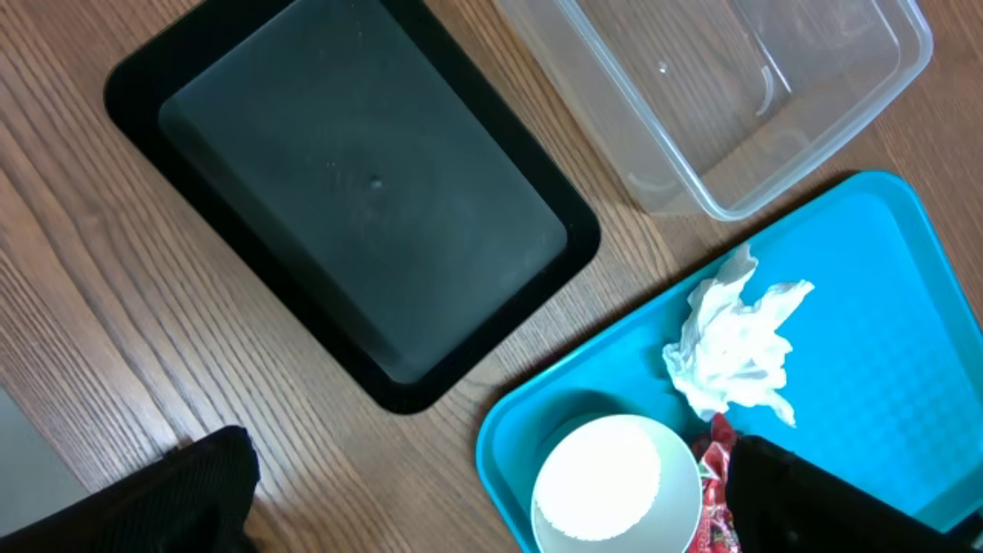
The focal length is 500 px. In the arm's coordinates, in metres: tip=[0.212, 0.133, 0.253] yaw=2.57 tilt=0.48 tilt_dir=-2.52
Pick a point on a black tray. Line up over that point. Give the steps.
Black tray: pixel (301, 225)
Where the gripper would land: (422, 319)
Error right in the picture ≈ -0.082 m
Error up in the picture ≈ 0.065 m
Picture right, in the arm's axes = (cos(yaw), sin(yaw)) = (cos(2.57), sin(2.57)) = (-0.841, 0.541)
Picture up, in the arm's axes = (-sin(yaw), cos(yaw)) = (-0.541, -0.841)
Move = error right · picture right + error up · picture up = -0.082 · (-0.841, 0.541) + 0.065 · (-0.541, -0.841) = (0.034, -0.099) m
Target = tip + move = (0.212, 0.133) + (0.034, -0.099) = (0.246, 0.034) m
Length of the move = √(0.034² + (-0.099)²) = 0.105 m
Already lined up (within 0.02 m)? 0.105 ≥ 0.02, so no
